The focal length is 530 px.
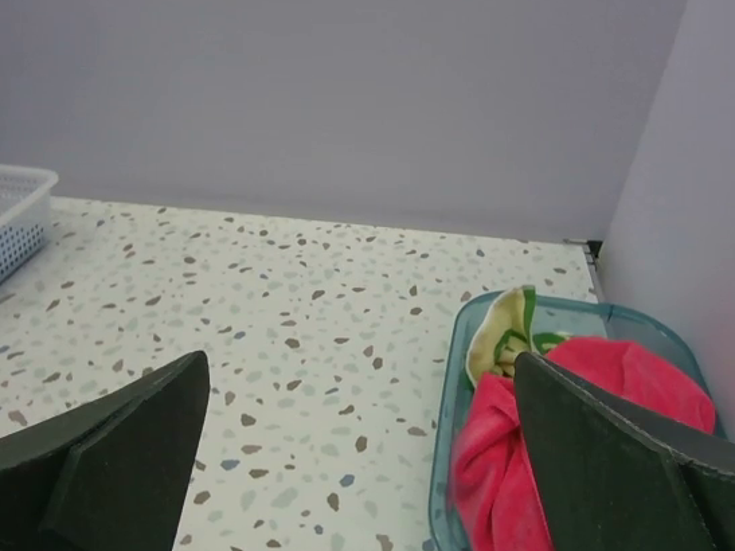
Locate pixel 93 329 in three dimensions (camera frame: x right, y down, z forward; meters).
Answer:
(-0.360, 0.072, 0.686)

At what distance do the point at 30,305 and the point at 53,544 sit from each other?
77.5 centimetres

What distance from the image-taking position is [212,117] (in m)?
0.879

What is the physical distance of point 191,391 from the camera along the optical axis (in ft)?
0.431

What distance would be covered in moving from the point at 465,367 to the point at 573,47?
0.479 meters

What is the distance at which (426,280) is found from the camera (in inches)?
30.90

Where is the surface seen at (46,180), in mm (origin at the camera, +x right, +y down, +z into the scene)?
(-491, -144, 805)

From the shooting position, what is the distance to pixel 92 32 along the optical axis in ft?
2.714

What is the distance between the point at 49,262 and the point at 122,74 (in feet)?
1.061

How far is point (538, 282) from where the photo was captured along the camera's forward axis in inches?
30.82

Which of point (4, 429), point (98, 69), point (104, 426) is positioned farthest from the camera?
point (98, 69)

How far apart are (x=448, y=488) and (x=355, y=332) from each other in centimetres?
26.8

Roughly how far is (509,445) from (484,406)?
1.70 inches

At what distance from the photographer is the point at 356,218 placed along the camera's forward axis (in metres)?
0.947

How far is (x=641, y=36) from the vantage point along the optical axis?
713mm

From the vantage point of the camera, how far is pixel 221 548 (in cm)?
45.9

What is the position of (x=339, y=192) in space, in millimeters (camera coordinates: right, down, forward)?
(-49, -142, 923)

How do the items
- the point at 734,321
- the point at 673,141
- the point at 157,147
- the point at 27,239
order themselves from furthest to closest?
1. the point at 157,147
2. the point at 27,239
3. the point at 673,141
4. the point at 734,321

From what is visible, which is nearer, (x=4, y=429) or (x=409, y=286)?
(x=4, y=429)

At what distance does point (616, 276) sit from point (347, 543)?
1.931 ft

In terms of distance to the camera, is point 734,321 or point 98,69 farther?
point 98,69

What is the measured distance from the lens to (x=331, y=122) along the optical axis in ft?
2.795

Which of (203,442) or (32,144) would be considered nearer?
(203,442)
